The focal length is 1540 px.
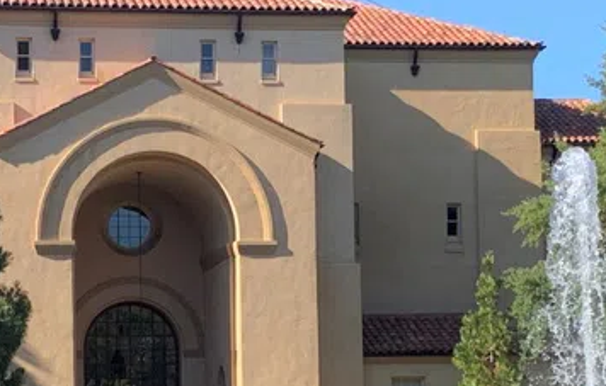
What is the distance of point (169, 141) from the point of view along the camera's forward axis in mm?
35255

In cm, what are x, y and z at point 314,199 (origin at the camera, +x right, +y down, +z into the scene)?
(25, 16, 3597)

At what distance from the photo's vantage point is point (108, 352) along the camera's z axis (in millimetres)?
39061

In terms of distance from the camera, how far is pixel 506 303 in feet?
135

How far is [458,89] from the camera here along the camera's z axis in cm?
4316

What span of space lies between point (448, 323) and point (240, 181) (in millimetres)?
8191

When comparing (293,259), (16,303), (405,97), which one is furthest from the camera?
(405,97)

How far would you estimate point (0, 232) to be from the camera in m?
34.0

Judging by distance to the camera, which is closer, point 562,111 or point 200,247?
point 200,247

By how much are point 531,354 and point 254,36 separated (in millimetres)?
10314

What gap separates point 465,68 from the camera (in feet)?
142

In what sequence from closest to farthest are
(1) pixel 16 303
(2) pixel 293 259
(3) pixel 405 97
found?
(1) pixel 16 303, (2) pixel 293 259, (3) pixel 405 97

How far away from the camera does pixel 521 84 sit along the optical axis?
143ft

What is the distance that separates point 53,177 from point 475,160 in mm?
13365

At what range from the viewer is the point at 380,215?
42007 mm

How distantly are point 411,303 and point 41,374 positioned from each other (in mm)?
11836

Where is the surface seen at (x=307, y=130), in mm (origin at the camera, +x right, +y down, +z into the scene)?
(98, -1551, 38072)

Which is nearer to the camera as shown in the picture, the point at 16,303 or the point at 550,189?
the point at 16,303

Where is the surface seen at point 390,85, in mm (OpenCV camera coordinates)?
(2399, -2951, 42789)

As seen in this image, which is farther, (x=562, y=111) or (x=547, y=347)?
(x=562, y=111)

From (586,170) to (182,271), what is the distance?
423 inches

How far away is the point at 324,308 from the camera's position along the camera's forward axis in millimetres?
37236

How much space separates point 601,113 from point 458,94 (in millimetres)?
5903
